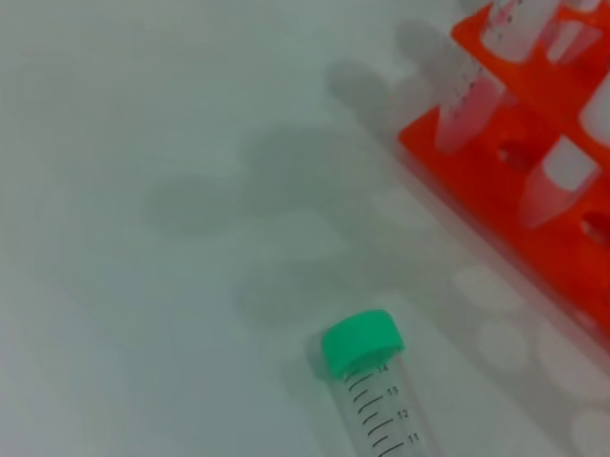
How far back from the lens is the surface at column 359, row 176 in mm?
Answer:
251 mm
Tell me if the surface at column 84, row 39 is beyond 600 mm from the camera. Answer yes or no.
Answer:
no
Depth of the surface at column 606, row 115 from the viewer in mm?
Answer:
204 mm
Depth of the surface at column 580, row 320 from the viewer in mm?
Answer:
243 mm
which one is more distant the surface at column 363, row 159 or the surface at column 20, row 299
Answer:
the surface at column 363, row 159
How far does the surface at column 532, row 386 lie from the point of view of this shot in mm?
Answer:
226 mm
